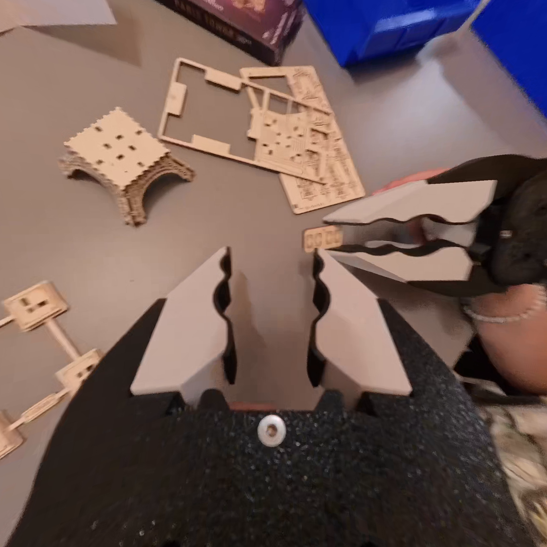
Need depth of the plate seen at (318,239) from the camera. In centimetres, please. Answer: 15.8 centimetres.
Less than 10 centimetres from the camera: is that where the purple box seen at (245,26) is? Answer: No.
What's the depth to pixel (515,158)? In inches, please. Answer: 5.3 inches.
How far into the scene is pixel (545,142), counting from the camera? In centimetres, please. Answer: 39.9 centimetres.
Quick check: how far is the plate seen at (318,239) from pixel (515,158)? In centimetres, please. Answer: 12.1 centimetres.
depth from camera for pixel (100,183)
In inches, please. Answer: 7.3 inches.
